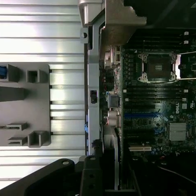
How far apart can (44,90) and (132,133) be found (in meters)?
0.243

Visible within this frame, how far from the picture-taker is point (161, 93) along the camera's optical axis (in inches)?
15.40

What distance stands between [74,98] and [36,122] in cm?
11.4

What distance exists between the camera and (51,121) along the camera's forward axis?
412mm

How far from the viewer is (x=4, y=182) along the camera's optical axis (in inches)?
16.50

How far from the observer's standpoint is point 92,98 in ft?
0.793

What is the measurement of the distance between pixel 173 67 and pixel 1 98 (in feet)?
1.241

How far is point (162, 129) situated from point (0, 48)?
17.76 inches

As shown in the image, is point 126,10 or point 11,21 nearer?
point 126,10

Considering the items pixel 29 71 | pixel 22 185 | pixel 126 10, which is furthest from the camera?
pixel 29 71

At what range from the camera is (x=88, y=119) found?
0.246 meters

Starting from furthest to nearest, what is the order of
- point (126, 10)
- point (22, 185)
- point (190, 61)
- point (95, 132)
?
point (190, 61) → point (95, 132) → point (126, 10) → point (22, 185)

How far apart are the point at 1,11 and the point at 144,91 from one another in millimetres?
403

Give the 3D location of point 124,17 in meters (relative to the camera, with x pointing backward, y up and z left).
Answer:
(-0.097, 0.049, -0.016)

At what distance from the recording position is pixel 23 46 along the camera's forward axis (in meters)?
0.405

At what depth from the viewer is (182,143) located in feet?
1.305

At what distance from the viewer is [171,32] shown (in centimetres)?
38.4

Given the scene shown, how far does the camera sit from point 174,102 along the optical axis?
1.290ft

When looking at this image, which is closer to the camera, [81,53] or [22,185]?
[22,185]

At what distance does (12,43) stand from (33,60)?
0.222 feet

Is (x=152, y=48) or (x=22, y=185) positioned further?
(x=152, y=48)

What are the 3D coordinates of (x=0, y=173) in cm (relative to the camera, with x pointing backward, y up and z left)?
(-41.8, -19.7, 25.4)

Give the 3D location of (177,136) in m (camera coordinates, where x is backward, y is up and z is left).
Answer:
(-0.392, -0.095, -0.199)
